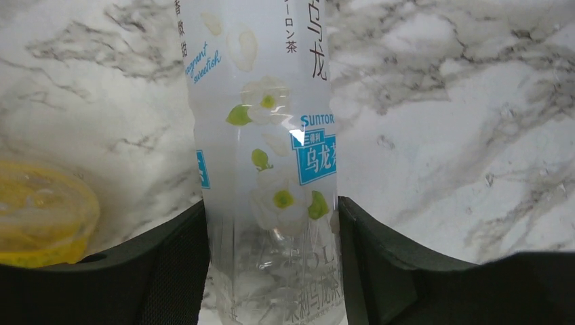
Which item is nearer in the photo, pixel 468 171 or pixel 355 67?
pixel 355 67

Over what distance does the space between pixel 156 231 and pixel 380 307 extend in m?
0.073

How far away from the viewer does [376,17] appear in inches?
6.59

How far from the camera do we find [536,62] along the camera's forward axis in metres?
0.187

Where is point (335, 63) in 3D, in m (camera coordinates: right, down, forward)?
(0.026, -0.059, 0.168)

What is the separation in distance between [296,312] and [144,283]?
6.8cm

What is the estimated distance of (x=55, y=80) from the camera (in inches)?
5.82

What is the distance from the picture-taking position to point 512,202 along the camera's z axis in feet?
0.654

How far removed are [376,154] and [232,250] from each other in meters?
0.108

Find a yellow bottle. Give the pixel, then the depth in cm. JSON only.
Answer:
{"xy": [41, 217], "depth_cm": 11.2}

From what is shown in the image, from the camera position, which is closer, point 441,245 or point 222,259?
point 222,259

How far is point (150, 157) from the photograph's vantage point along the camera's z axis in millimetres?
160

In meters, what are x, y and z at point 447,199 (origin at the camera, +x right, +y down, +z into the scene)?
(0.103, 0.022, 0.191)

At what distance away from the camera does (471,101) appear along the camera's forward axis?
184 mm

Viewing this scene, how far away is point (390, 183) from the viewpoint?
0.603ft

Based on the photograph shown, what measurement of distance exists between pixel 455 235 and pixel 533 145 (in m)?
0.080

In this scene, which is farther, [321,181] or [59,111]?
[59,111]

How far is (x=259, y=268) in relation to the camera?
113 mm
